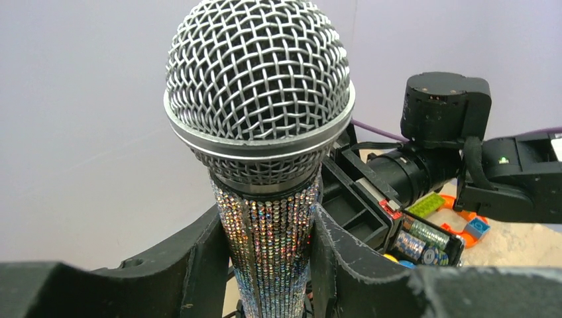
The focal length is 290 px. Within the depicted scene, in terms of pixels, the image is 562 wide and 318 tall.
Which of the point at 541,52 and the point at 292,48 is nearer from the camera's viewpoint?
the point at 292,48

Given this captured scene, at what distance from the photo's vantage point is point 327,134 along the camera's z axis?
7.2 centimetres

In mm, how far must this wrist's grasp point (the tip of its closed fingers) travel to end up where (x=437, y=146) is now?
193

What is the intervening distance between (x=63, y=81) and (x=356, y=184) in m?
0.376

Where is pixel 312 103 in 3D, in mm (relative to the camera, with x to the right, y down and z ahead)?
(6, -14, 68)

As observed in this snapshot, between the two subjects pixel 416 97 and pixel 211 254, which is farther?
pixel 416 97

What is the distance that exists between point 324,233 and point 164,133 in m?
0.443

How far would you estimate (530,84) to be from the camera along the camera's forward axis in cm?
54.1

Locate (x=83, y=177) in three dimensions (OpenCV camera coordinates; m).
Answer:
(-0.297, 0.024, 0.413)

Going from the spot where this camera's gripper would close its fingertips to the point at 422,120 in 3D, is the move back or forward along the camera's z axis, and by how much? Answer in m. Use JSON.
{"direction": "forward", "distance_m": 0.107}

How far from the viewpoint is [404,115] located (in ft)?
0.880

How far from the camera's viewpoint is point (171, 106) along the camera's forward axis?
7.2 cm

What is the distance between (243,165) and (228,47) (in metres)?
0.028

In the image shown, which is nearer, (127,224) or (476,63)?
(127,224)

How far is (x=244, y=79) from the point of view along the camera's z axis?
0.210 ft

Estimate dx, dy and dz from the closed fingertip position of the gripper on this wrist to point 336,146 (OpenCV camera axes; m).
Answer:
(0.058, -0.039, 0.132)

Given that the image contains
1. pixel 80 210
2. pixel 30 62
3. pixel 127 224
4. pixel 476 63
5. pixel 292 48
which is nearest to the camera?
pixel 292 48

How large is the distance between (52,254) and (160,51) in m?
0.346

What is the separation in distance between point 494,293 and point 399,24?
0.749 meters

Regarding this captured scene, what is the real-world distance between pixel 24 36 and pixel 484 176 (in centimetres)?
49.9

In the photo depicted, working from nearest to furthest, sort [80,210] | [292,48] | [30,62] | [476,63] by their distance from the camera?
[292,48]
[30,62]
[80,210]
[476,63]

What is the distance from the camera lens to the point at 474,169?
0.250 metres

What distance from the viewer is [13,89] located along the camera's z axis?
0.324m

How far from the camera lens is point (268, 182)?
80 mm

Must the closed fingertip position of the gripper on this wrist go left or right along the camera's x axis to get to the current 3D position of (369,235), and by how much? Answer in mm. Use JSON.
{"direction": "right", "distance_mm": 74}

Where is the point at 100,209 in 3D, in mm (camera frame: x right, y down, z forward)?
(-296, 77, 451)

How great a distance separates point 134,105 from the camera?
424 mm
